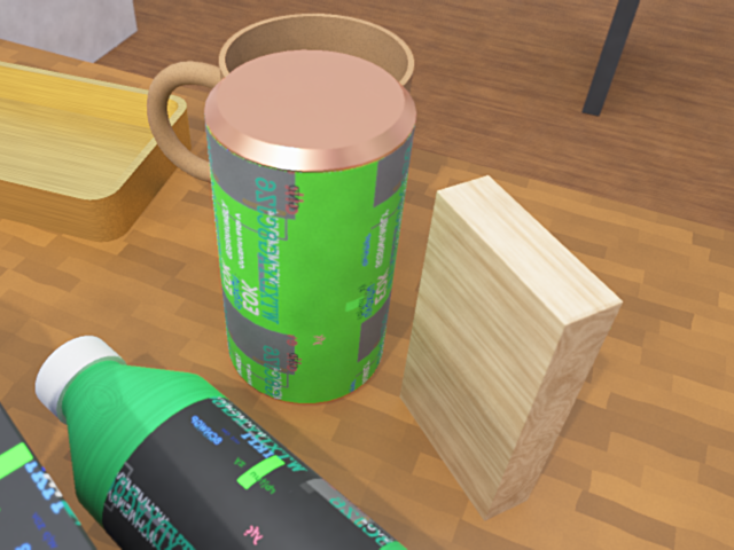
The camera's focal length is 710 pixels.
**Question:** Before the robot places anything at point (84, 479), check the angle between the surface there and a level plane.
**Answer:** 63°.

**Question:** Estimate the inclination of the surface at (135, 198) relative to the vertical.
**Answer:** 0°.

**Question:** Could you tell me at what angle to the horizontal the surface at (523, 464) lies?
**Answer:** 90°.

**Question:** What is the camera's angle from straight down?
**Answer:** 45°.

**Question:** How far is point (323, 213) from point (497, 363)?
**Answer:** 7 cm.

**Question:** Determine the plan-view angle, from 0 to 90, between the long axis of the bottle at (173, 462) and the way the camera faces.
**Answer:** 55°.

